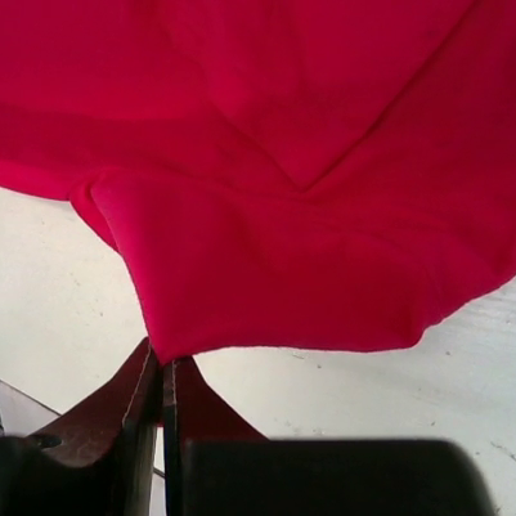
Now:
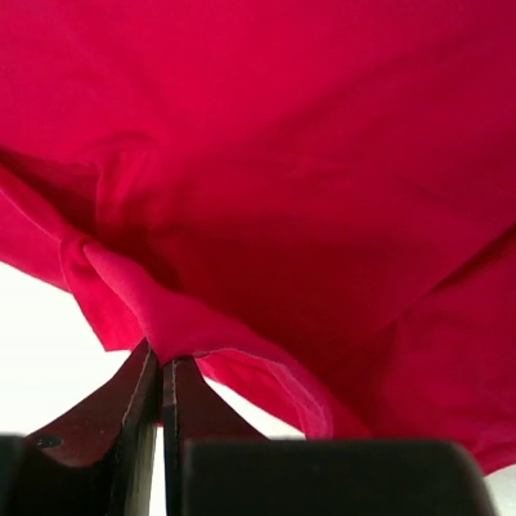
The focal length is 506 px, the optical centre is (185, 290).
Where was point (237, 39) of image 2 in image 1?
out of view
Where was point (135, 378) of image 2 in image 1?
on the gripper
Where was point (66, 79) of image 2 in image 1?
out of view
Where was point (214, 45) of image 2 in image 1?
out of view
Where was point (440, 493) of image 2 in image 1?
on the gripper
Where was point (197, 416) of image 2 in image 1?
on the gripper
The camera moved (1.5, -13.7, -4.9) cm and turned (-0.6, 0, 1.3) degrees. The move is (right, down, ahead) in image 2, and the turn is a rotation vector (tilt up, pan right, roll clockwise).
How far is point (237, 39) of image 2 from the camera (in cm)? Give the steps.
In image 1: out of view, so can't triangulate
Estimated depth ≈ 22.9 cm
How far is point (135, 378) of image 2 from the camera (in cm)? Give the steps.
In image 1: it moves with the camera, so can't triangulate
Estimated depth ≈ 10.5 cm
